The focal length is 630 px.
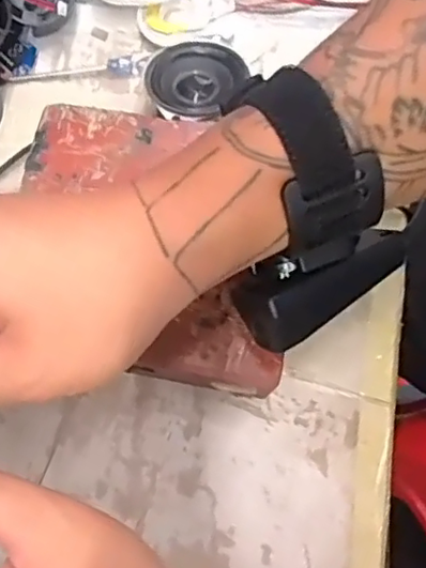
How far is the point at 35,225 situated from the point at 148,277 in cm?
4.4

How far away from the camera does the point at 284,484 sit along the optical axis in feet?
1.054

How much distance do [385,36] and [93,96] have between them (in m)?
0.205

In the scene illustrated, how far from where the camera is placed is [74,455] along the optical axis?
12.49 inches

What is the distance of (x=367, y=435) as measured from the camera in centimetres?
33.1

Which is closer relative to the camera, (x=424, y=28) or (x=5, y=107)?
(x=424, y=28)

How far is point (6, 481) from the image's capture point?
0.224 metres

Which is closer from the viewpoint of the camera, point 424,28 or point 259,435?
point 424,28

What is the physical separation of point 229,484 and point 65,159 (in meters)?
0.187

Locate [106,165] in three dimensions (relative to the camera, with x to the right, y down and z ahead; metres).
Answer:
(-0.057, -0.061, 0.328)

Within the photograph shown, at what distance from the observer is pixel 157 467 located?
0.320 meters

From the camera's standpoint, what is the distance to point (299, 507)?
0.318 metres

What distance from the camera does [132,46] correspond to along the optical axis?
0.398 metres

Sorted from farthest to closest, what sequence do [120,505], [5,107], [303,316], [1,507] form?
[5,107] → [120,505] → [303,316] → [1,507]

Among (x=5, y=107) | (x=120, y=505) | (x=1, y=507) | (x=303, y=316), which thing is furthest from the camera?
(x=5, y=107)

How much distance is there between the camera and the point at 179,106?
1.160ft

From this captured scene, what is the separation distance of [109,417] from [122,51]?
22.6 centimetres

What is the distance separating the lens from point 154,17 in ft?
1.293

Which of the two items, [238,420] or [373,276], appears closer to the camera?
[373,276]

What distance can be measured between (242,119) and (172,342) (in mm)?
113

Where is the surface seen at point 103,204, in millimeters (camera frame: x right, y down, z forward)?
(-41, -28, 230)

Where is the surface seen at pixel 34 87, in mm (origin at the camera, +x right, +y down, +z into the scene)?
(-111, -119, 382)

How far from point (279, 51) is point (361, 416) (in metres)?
0.221
